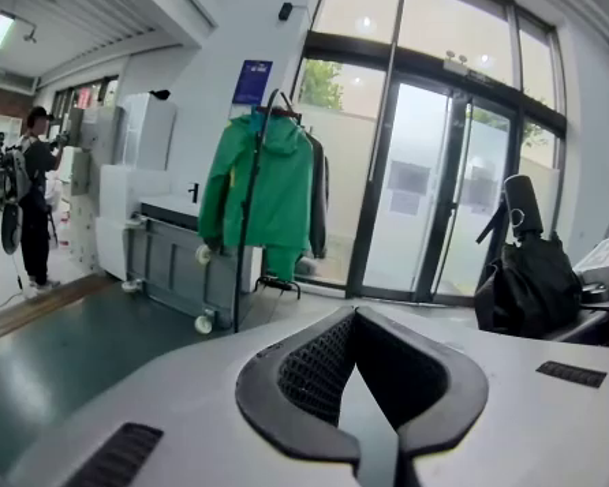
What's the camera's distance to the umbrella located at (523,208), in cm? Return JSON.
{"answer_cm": 13.0}
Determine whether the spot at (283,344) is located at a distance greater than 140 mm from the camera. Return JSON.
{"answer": false}
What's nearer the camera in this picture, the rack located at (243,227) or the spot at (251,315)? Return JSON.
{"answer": "rack located at (243,227)"}
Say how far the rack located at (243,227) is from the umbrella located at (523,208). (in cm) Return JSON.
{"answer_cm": 91.8}
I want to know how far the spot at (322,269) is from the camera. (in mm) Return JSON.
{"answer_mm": 2265}
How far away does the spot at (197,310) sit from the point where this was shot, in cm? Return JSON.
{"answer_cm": 159.9}
